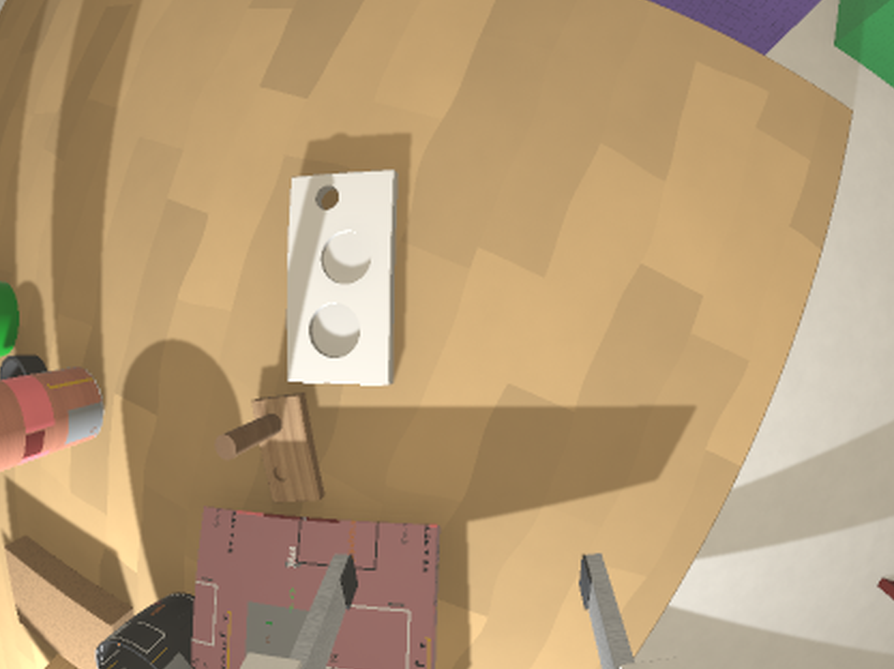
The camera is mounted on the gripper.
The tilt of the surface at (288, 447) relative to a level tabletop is 1°.
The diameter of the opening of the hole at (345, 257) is 2.8 cm.
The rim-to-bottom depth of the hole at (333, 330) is 0.5 cm.
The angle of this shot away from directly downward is 8°.
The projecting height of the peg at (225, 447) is 5.0 cm.
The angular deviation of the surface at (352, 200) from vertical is 90°.
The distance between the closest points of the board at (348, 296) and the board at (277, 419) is 0.7 cm.
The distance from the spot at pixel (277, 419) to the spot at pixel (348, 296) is 7.7 cm.
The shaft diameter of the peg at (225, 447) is 1.2 cm.
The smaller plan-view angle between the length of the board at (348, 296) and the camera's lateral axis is 89°.
